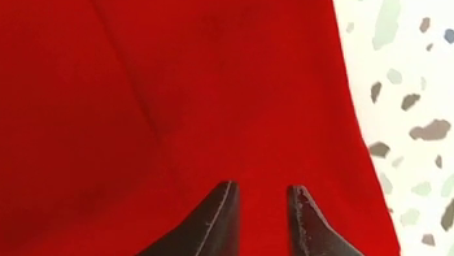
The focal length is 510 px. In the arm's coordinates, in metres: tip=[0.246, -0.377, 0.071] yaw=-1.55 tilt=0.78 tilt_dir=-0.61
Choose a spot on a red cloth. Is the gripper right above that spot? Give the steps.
Red cloth: at (101, 24)
Where the gripper would land: (190, 140)
Gap right in the image ≈ -0.031 m
Gap up in the image ≈ 0.047 m
Image right, in the arm's axes = (cos(yaw), sin(yaw)) = (cos(-1.55), sin(-1.55)) = (0.021, -1.000)
Image up, in the arm's axes = (-sin(yaw), cos(yaw)) = (1.000, 0.021)
Move = gap right × image right + gap up × image up = -0.031 × (0.021, -1.000) + 0.047 × (1.000, 0.021) = (0.046, 0.032) m
Target = tip + move = (0.246, -0.377) + (0.046, 0.032) = (0.292, -0.345) m
Distance to move = √(0.046² + 0.032²) = 0.056 m
Lined up (within 0.02 m)? 0.056 ≥ 0.02, so no
